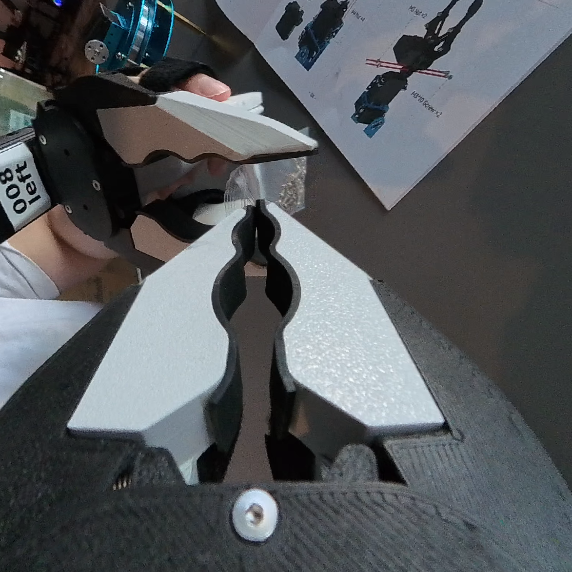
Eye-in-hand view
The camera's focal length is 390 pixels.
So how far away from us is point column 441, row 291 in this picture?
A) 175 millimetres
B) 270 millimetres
A)
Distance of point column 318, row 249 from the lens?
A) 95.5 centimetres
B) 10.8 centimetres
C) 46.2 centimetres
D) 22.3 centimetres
B)
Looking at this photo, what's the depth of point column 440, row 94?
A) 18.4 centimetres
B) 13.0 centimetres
A)
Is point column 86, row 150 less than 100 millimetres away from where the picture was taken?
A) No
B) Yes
A)
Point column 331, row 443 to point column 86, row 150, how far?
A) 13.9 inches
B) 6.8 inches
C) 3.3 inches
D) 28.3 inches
B)
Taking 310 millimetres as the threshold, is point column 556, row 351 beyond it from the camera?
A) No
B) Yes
A)
